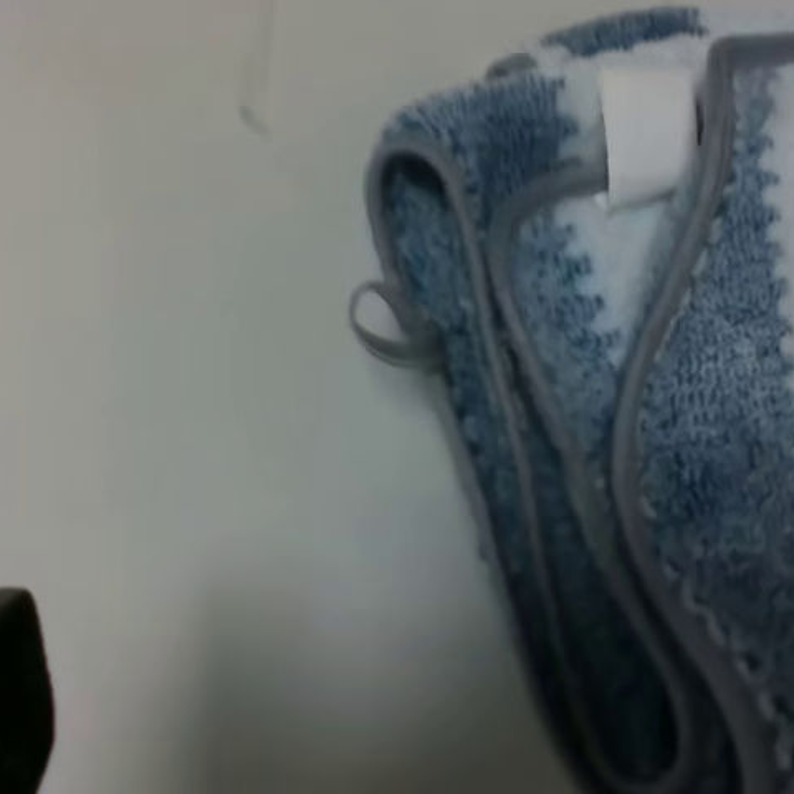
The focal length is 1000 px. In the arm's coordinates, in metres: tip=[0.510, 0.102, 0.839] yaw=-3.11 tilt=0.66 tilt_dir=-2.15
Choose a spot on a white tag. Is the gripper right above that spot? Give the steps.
White tag: at (644, 134)
Going straight down, the gripper lands at: (238, 594)
Error right in the image ≈ 0.082 m
Error up in the image ≈ 0.104 m
Image right, in the arm's axes = (cos(yaw), sin(yaw)) = (cos(-3.11), sin(-3.11)) = (-1.000, -0.032)
Image up, in the arm's axes = (-sin(yaw), cos(yaw)) = (0.032, -1.000)
Move = error right * image right + error up * image up = 0.082 * (-1.000, -0.032) + 0.104 * (0.032, -1.000) = (-0.079, -0.107) m
Target = tip + move = (0.510, 0.102) + (-0.079, -0.107) = (0.431, -0.005) m
Length of the move = sqrt((-0.079)^2 + (-0.107)^2) = 0.133 m
Lined up (within 0.02 m)? 0.133 >= 0.02, so no
